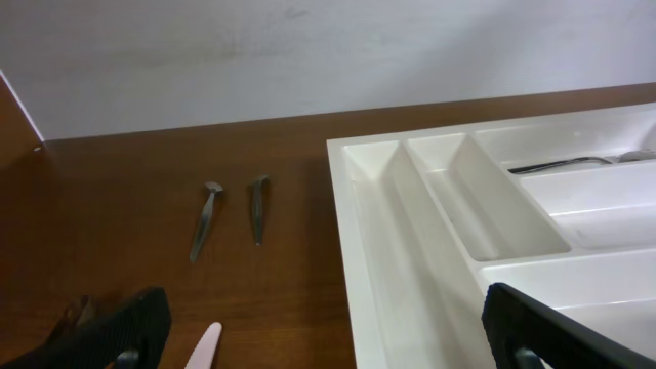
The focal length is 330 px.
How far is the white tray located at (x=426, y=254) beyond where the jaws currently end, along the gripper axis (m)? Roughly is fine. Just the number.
0.19
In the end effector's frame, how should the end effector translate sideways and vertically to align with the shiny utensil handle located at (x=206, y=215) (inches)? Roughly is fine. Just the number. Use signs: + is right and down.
[-6, +5]
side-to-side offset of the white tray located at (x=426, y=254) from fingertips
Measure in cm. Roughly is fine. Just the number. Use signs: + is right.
+9
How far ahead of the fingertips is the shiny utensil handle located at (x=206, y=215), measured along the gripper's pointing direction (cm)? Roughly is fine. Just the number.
26
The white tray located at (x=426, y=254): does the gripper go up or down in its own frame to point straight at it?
down
